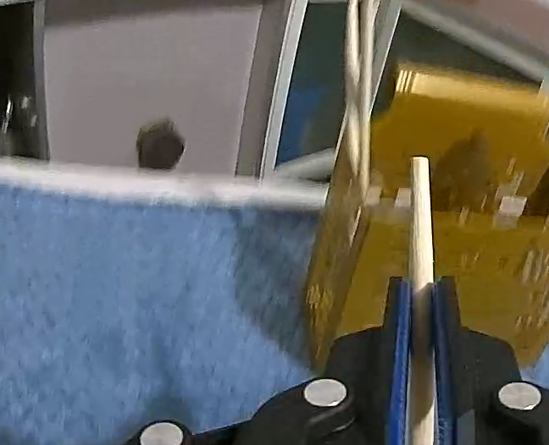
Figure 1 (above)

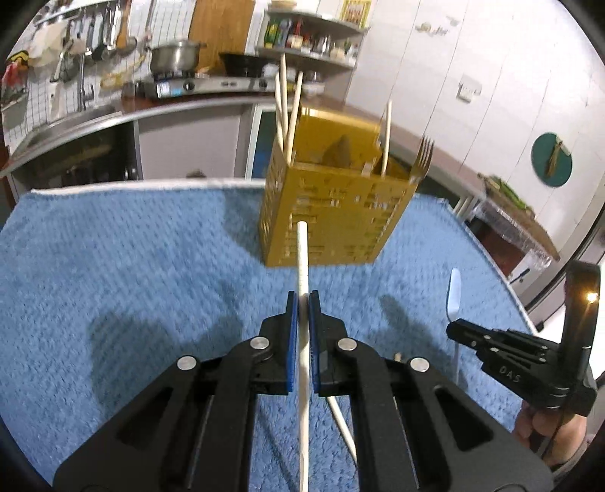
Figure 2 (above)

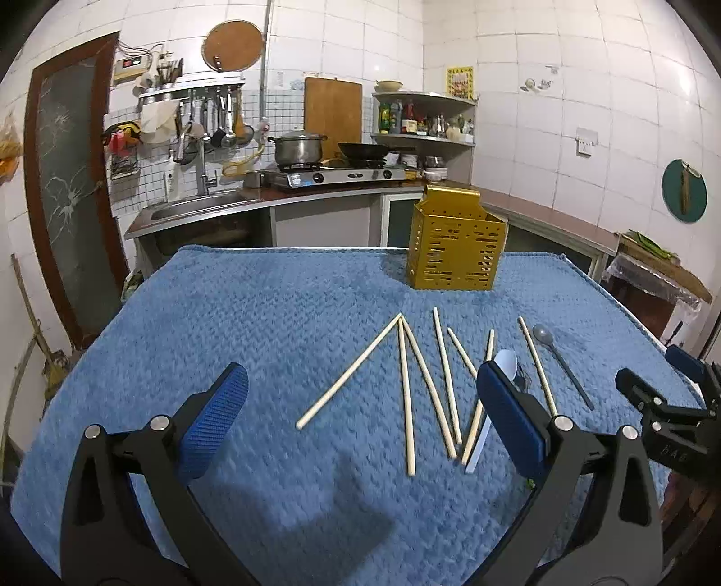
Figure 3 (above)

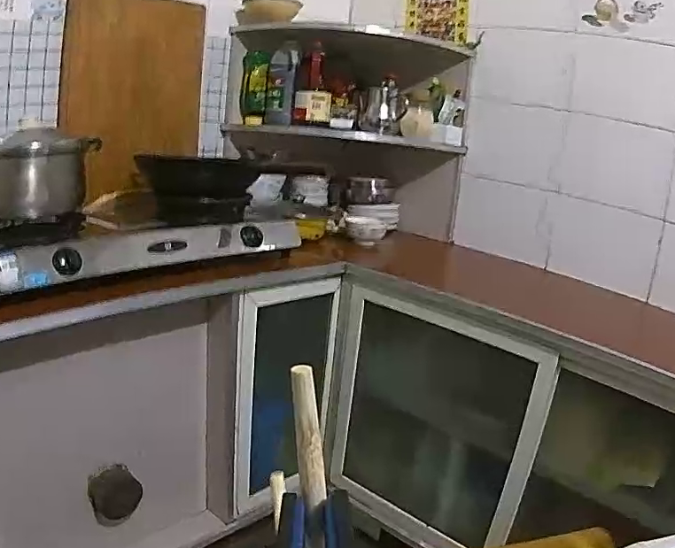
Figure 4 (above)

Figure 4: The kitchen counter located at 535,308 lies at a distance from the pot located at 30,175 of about 104 centimetres.
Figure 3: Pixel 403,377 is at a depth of 29 centimetres.
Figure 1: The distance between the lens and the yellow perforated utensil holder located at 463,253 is 24 centimetres.
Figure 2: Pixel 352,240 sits 27 centimetres from the camera.
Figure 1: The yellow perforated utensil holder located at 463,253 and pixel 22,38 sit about 92 centimetres from each other.
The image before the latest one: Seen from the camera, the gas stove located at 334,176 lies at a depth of 124 centimetres.
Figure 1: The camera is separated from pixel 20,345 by 28 centimetres.
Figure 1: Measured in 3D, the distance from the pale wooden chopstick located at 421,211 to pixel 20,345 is 26 centimetres.
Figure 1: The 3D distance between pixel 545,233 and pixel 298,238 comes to 20 centimetres.
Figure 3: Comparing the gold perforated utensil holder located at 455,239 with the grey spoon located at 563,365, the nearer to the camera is the grey spoon.
